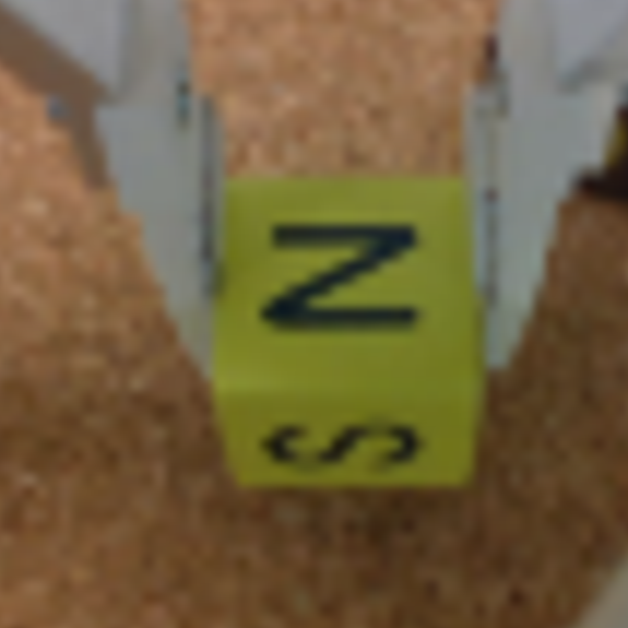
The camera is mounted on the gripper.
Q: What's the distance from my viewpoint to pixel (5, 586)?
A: 20.4 cm
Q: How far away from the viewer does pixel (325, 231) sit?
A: 20.3 cm
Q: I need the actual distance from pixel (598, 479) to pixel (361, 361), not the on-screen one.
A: 4.6 cm
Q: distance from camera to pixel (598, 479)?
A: 20.6 cm
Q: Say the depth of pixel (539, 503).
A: 20.5 cm
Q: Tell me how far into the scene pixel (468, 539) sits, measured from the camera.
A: 20.2 cm
